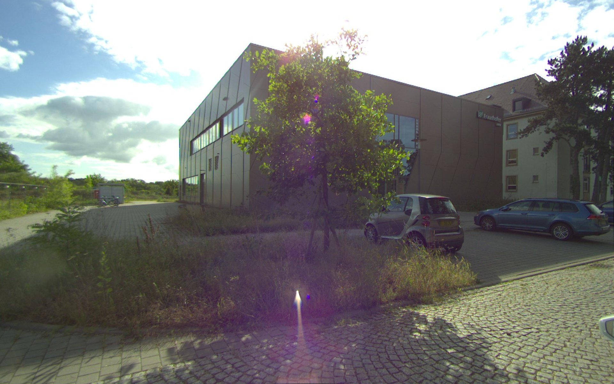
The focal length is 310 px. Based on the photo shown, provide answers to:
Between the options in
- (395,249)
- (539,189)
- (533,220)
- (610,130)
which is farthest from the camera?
(539,189)

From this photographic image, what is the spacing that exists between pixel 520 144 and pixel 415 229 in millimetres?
42988

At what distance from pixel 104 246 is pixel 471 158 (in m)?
31.5

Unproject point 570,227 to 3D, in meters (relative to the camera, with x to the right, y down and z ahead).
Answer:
(9.42, 1.15, 11.35)

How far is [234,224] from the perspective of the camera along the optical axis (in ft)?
36.3

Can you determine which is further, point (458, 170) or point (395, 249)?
point (458, 170)

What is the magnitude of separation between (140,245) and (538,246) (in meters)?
10.7

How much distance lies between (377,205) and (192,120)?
1298 inches

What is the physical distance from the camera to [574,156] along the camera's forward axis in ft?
137

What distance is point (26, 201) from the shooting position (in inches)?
929

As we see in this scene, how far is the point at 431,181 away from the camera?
1076 inches

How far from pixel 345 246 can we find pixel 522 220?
9771 mm

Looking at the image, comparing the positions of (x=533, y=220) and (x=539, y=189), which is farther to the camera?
(x=539, y=189)

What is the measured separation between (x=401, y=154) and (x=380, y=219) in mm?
3145

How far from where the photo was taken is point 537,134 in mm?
40278

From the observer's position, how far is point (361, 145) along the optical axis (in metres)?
6.02

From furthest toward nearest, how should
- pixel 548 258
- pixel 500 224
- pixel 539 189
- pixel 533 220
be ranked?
pixel 539 189, pixel 500 224, pixel 533 220, pixel 548 258

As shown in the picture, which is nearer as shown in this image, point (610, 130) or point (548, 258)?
point (548, 258)

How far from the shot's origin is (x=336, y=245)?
6865mm

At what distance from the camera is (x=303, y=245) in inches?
290

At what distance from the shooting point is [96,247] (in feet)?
18.5

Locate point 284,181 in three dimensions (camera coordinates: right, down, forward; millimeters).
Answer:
(-573, -293, 7313)

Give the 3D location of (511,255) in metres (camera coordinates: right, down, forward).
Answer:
(5.24, 1.52, 8.17)
